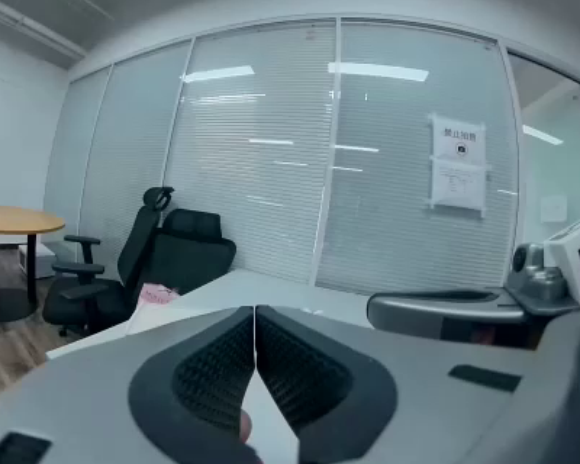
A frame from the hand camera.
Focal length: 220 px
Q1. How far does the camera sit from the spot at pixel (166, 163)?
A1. about 1.28 metres

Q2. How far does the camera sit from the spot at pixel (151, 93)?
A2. about 1.29 metres

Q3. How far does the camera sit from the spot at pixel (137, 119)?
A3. about 1.32 metres

